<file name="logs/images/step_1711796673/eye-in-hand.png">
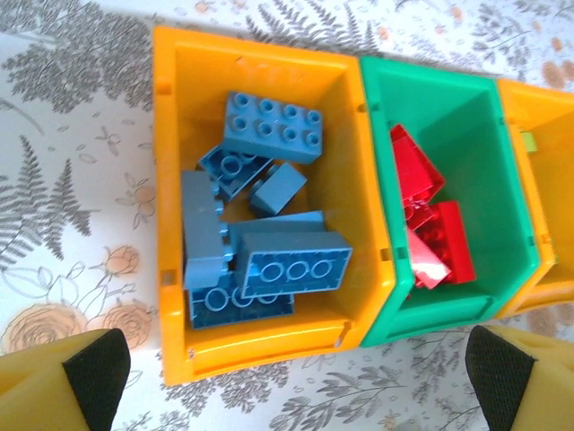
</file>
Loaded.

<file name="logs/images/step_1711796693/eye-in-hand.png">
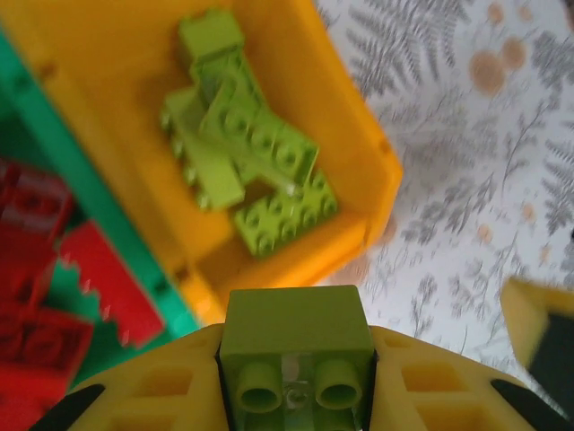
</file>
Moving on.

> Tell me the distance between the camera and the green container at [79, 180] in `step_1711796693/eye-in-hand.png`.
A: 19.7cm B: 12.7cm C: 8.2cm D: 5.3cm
B: 12.7cm
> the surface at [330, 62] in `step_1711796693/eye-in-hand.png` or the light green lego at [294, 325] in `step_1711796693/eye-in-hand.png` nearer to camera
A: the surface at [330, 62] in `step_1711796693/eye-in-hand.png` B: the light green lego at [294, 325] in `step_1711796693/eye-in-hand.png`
B: the light green lego at [294, 325] in `step_1711796693/eye-in-hand.png`
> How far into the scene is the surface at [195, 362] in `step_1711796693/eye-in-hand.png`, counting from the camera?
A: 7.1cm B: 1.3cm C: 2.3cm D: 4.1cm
A: 7.1cm
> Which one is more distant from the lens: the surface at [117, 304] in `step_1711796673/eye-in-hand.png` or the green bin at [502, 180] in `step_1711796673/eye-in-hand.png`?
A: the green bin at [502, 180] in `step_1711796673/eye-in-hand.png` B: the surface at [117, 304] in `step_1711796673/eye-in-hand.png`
A: the green bin at [502, 180] in `step_1711796673/eye-in-hand.png`
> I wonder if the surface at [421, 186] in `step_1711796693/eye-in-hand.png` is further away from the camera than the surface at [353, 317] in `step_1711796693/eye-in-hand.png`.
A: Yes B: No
A: Yes
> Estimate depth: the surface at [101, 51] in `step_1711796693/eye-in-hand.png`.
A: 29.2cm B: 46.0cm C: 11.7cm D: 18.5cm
D: 18.5cm
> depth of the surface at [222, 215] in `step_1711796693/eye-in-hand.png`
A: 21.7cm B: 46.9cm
A: 21.7cm
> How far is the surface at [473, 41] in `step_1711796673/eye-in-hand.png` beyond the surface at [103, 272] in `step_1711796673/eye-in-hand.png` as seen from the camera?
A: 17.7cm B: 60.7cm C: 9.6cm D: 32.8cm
A: 17.7cm
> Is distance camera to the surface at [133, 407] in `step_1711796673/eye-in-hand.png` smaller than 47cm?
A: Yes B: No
A: Yes
